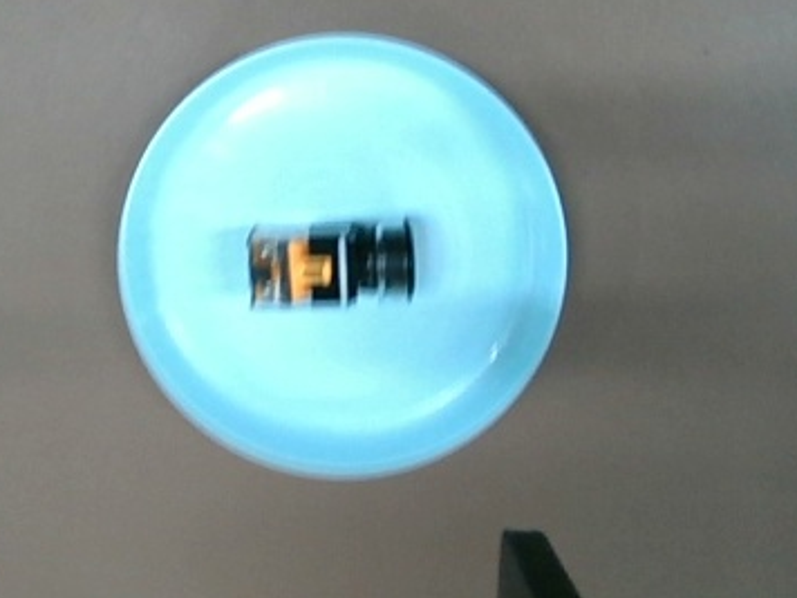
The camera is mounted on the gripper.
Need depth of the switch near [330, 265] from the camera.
340 mm
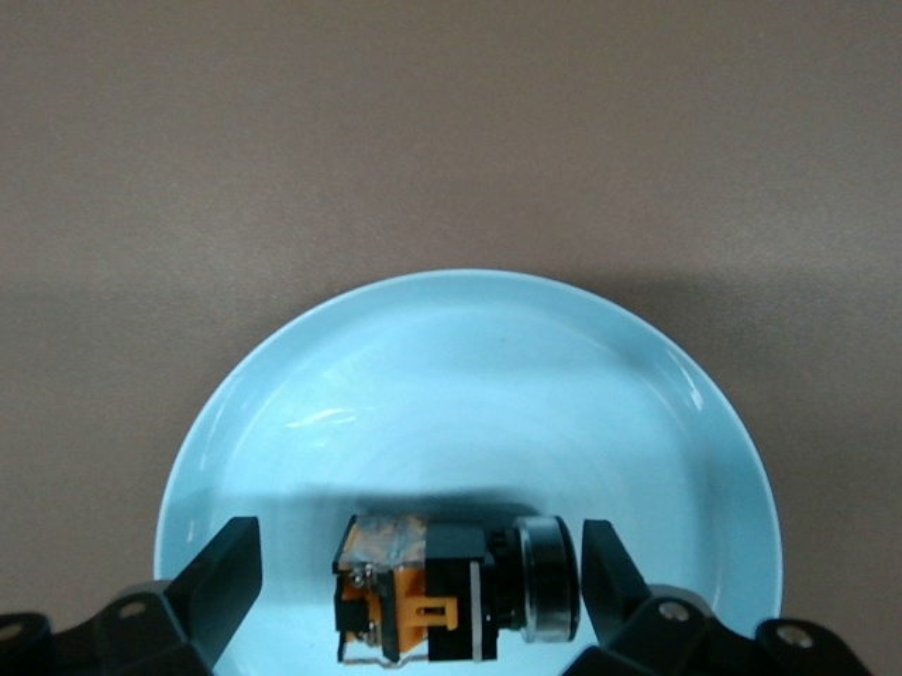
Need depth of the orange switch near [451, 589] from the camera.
143 mm
